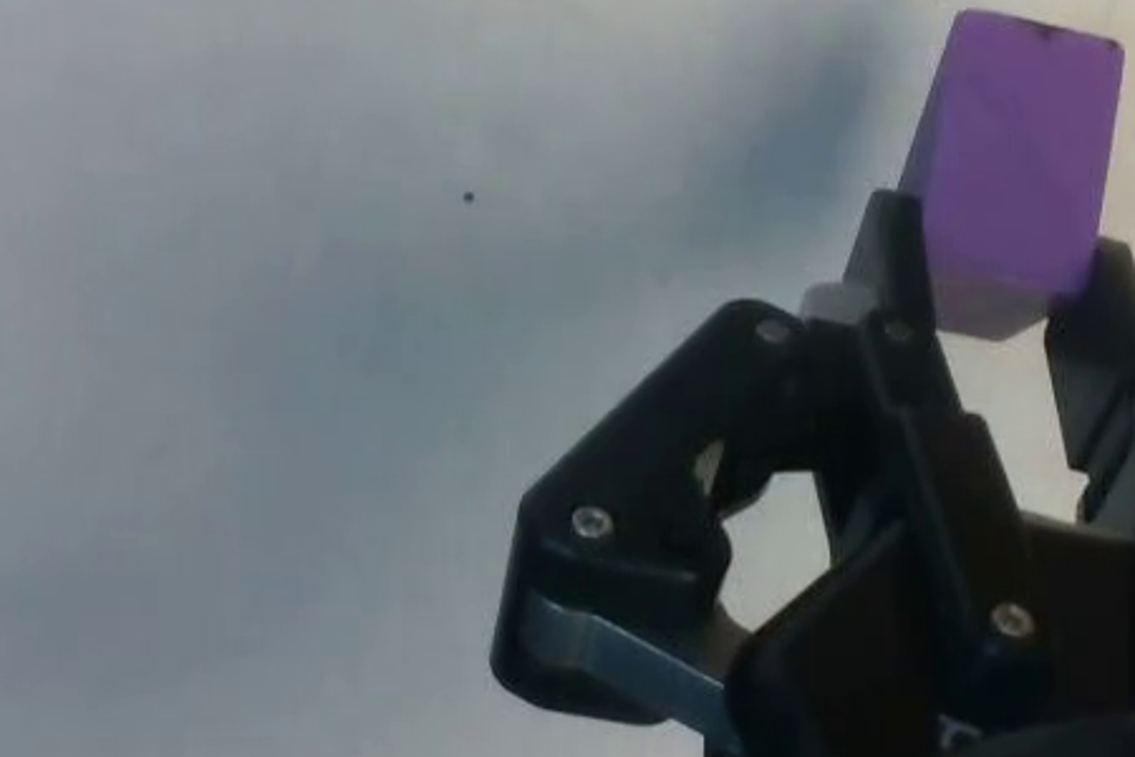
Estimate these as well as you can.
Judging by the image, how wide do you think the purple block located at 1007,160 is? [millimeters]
30 mm.

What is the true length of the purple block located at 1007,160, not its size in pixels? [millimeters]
46 mm.

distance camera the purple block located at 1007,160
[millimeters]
218 mm.

